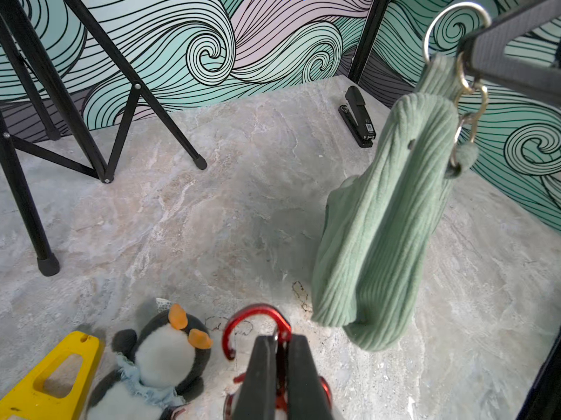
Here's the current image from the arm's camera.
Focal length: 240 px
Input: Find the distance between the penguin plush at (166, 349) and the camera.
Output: 22 cm, roughly.
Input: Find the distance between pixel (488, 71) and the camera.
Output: 13 cm, roughly.
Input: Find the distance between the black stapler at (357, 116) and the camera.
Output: 55 cm, roughly.
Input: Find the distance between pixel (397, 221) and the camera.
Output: 14 cm, roughly.
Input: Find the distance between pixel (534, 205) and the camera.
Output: 55 cm, roughly.
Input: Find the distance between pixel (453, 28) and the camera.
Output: 55 cm, roughly.
